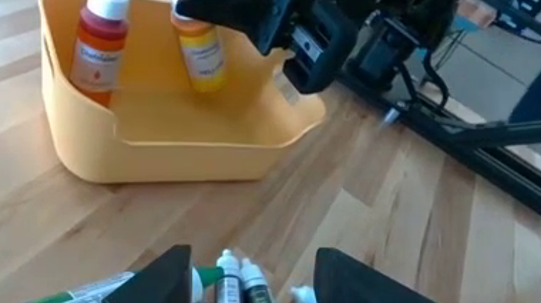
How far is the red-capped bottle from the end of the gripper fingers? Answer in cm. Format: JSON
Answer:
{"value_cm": 26.6}
